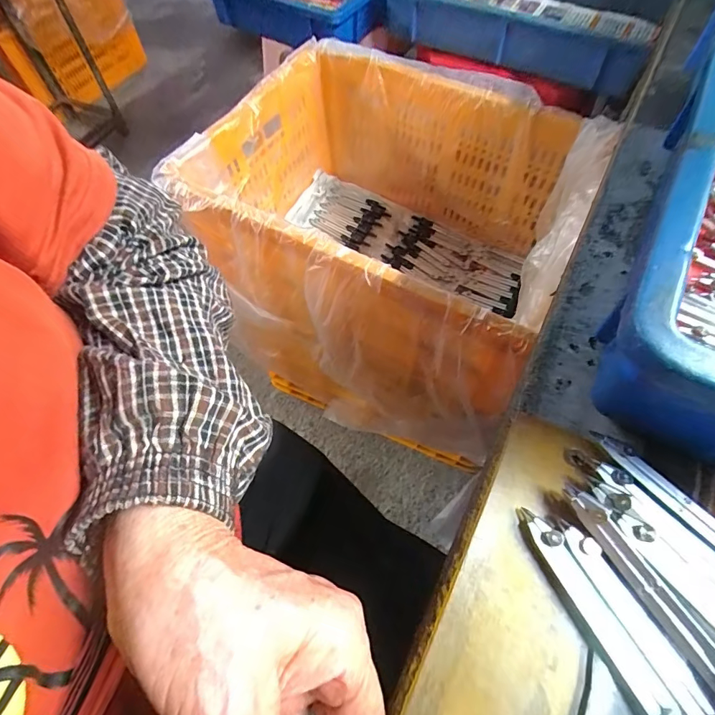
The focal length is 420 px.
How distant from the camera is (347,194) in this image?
786 millimetres

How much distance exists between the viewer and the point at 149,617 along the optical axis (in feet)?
0.42

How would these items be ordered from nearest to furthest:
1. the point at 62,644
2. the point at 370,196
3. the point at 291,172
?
the point at 62,644, the point at 291,172, the point at 370,196

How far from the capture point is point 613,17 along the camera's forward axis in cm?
67.4

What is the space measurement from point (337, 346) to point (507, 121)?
365 millimetres

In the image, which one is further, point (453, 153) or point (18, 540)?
point (453, 153)

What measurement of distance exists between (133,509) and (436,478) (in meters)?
0.74

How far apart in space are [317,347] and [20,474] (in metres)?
0.42

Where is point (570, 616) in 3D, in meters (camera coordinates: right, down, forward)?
(0.086, 0.104, 0.168)

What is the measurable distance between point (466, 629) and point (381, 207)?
28.24 inches

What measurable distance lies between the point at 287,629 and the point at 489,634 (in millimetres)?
82

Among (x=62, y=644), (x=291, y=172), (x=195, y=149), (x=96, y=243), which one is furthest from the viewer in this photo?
(x=291, y=172)

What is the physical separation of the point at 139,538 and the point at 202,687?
0.05m

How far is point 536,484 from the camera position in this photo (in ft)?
0.64

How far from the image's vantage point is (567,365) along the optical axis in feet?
0.74

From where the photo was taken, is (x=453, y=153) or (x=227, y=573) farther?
(x=453, y=153)

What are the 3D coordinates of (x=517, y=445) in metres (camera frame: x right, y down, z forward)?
(0.078, 0.043, 0.203)

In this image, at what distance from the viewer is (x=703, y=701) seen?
0.15 metres

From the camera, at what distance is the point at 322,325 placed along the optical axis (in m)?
0.49

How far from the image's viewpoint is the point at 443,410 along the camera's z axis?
52.3 cm

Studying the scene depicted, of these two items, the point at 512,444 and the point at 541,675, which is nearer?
the point at 541,675

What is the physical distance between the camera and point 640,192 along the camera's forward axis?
28.5cm

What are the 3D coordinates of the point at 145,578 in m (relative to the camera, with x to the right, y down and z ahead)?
(-0.068, 0.071, 0.133)
